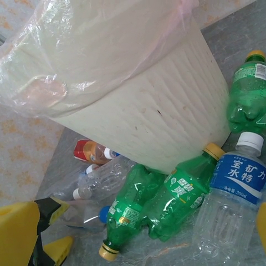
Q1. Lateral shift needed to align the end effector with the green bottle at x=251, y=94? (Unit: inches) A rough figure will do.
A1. right 6 in

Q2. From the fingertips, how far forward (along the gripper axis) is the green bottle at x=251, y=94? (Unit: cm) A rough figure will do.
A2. 23 cm

